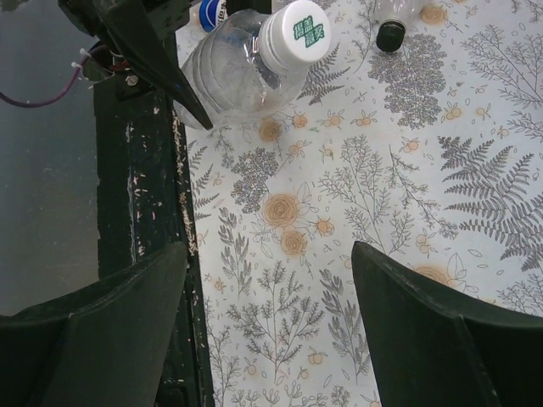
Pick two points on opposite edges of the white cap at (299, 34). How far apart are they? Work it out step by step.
Real span: about 3.6 cm
Endpoints: (263, 56), (327, 18)
Apparent span = sqrt((327 - 263)^2 + (56 - 18)^2) = 74 px
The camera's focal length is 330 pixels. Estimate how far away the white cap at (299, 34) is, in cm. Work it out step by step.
Distance = focal length * real span / apparent span = 330 * 3.6 / 74 = 16.1 cm
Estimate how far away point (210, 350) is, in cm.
35.9
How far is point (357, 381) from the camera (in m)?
0.313
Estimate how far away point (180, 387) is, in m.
0.358
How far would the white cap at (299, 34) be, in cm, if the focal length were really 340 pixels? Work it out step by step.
Distance = focal length * real span / apparent span = 340 * 3.6 / 74 = 16.5 cm
